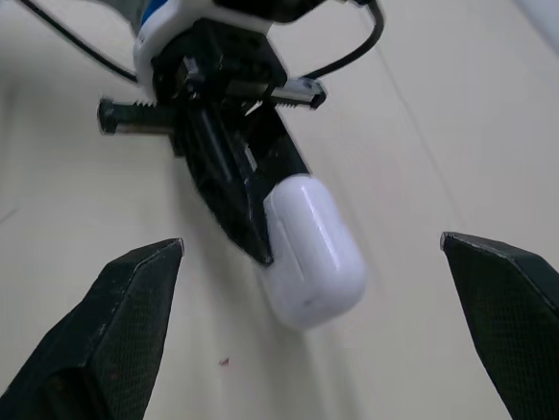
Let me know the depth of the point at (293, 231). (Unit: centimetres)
12.0 cm.
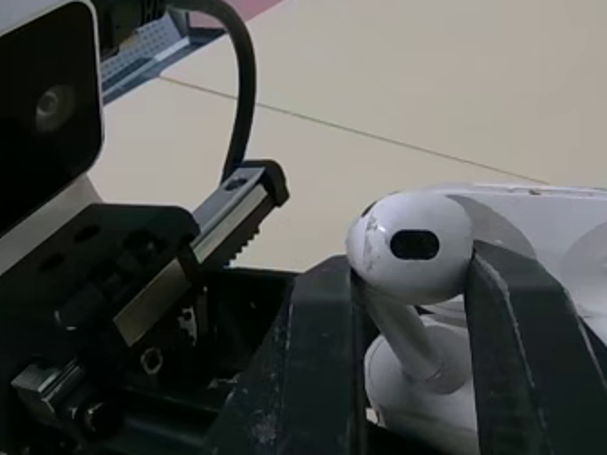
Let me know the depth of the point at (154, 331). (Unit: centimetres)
14.3 cm.
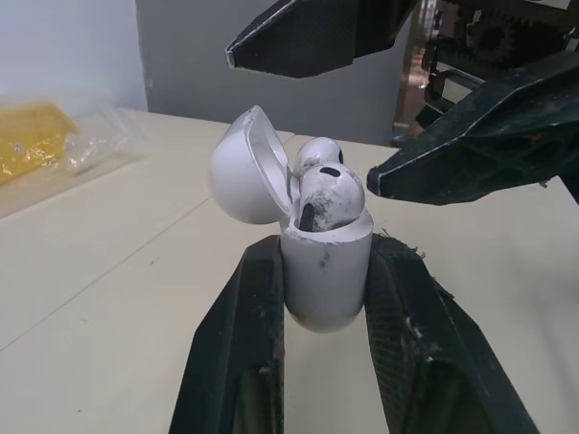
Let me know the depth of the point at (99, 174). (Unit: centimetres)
45.9 cm.
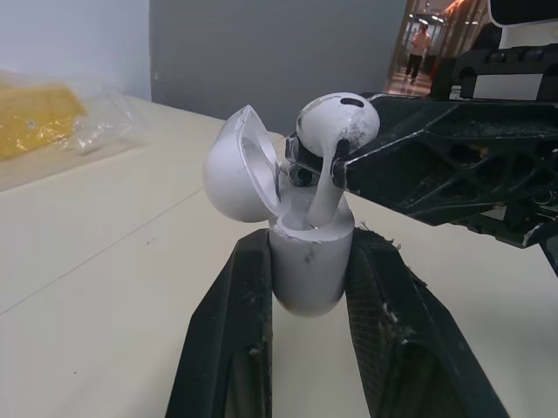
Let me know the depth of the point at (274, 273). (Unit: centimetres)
8.4 cm.
